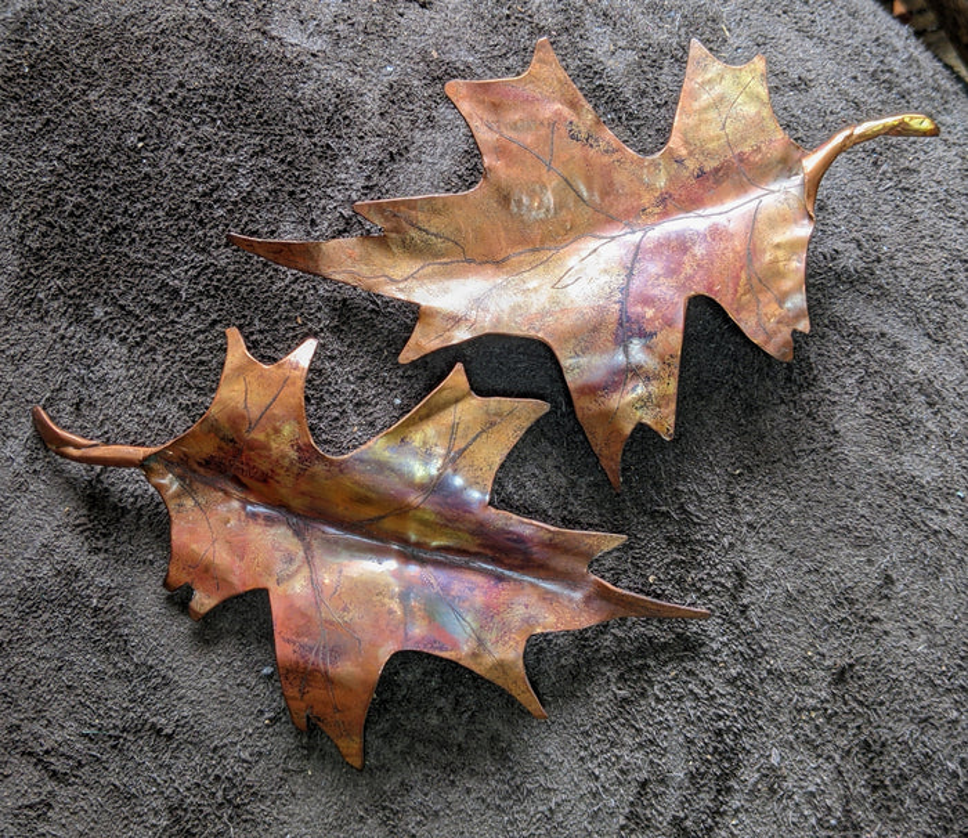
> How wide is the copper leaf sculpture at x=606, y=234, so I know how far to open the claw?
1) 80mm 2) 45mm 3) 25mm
1
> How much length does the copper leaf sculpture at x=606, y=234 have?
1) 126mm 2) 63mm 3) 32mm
1
